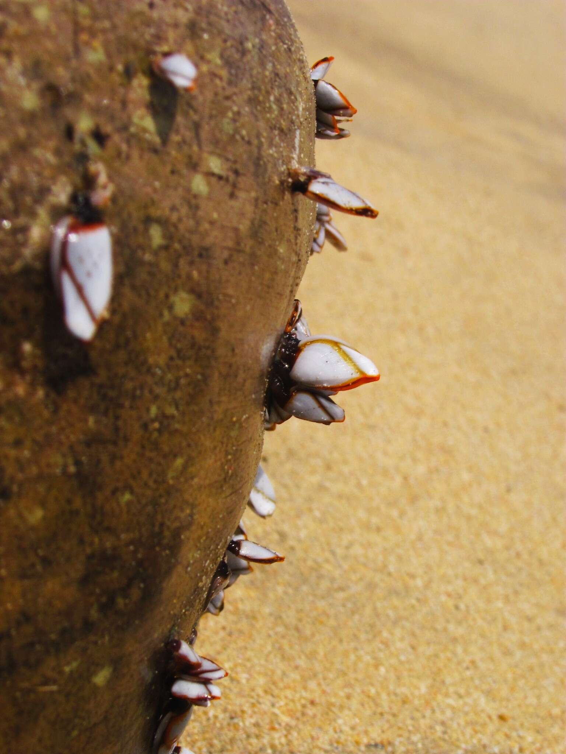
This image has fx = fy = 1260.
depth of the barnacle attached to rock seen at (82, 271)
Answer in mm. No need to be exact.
186 mm
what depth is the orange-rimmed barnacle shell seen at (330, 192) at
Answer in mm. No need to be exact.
218 mm
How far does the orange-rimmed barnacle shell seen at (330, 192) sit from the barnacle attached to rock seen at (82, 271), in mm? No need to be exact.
52 mm
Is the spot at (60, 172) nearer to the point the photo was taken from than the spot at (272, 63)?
yes
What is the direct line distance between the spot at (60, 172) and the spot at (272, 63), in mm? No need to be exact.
50 mm
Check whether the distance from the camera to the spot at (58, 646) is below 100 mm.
no
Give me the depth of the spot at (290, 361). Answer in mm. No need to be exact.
231 mm
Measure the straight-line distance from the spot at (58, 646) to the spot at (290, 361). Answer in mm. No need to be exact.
66 mm
